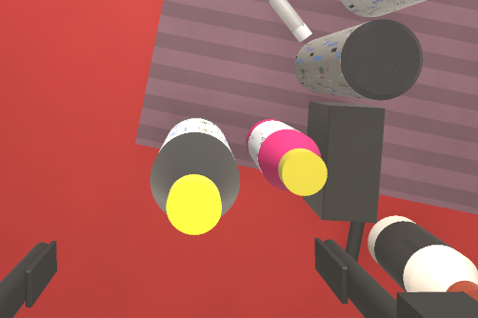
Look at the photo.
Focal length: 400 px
Input: Checking: how far is the block from my camera right now?
Output: Around 0.332 m
Input: In this picture, the can at pixel (362, 61) is left of the gripper or right?
Output: Right
Input: Distance between end-effector fingertips and the bottle at pixel (287, 157)?
Output: Around 0.145 m
Input: For a student exercise: find the displacement, in the gripper frame, from the fingertips to the battery.
Output: Right: 0.101 m, up: 0.130 m, forward: 0.233 m
Input: How should the TCP move, along its own three axes, to reach the bottle at pixel (195, 190)?
Output: Right: 0.006 m, up: 0.006 m, forward: 0.069 m
Input: What is the up/down distance the TCP must travel in the tool frame to align with the bottle at pixel (422, 260)?
Output: Down: 0.075 m
Input: How far apart sideways are the gripper tips and the bottle at pixel (422, 260), and in what direction?
Output: Right: 0.191 m
Input: Is it an upward or downward move in the gripper's image to point at the can at pixel (362, 61)?
Output: Up
